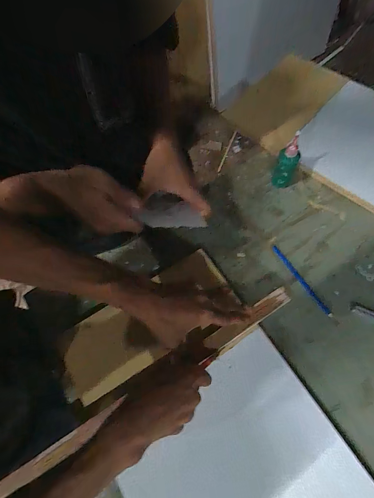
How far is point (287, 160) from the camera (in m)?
0.470
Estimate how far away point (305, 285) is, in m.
0.466
